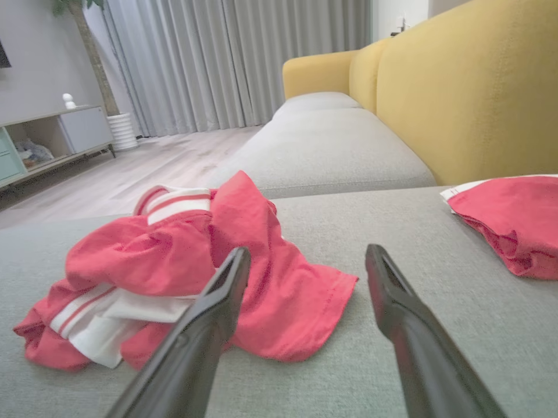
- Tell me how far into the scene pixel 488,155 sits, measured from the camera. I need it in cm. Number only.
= 53.2
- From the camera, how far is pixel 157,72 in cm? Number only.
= 362.3
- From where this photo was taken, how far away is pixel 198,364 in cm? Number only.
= 7.9
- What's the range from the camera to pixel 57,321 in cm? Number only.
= 21.5
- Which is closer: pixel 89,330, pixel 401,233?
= pixel 89,330
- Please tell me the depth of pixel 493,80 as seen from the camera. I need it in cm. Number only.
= 49.3
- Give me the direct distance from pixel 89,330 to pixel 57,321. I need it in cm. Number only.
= 2.6
